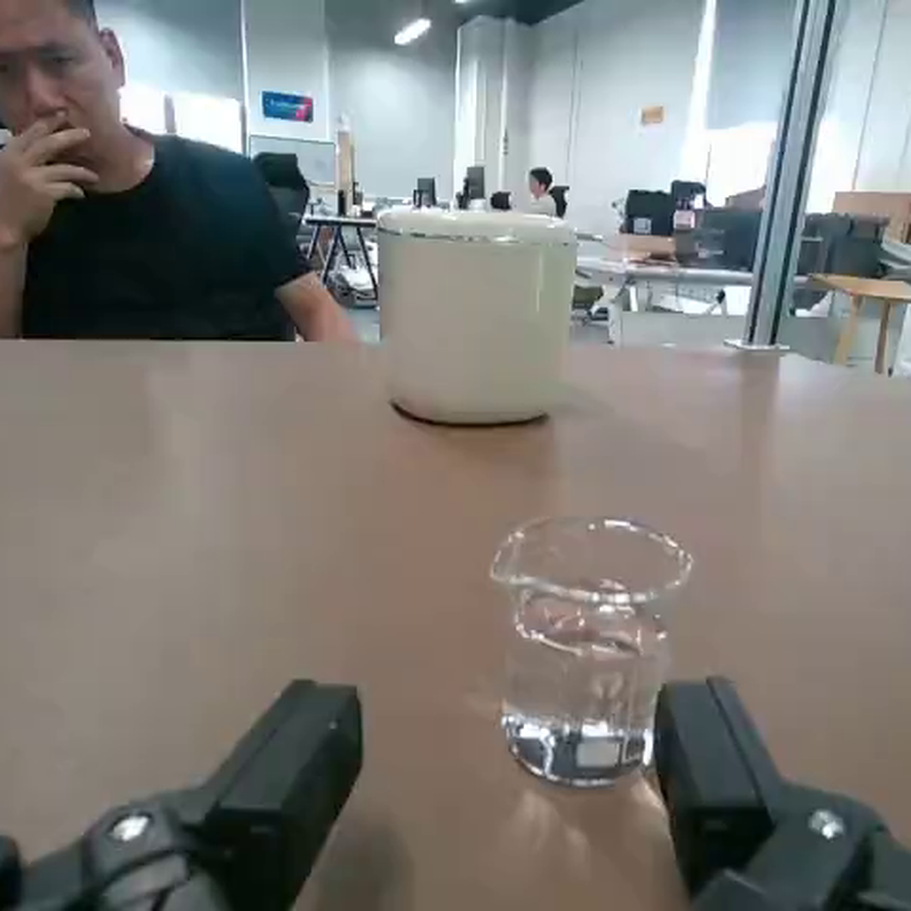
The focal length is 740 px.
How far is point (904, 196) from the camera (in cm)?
407.8
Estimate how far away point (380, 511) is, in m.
0.36
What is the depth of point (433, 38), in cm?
585.9
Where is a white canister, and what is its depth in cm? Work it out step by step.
Position in the image: (475, 283)
Edges: (477, 213), (477, 424)
Span in pixels = 424 - 213 = 211 px
Actual span ≈ 13.6 cm
Distance = focal length * actual span / span in pixels = 740 * 13.6 / 211 = 47.7 cm
